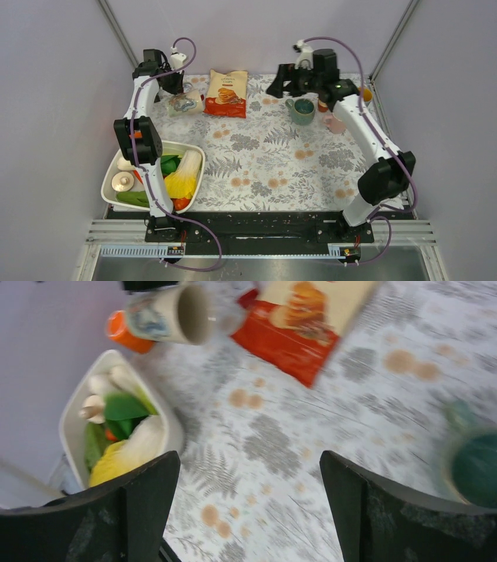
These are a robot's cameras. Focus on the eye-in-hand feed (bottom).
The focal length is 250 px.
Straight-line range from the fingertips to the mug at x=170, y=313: 33 centimeters.
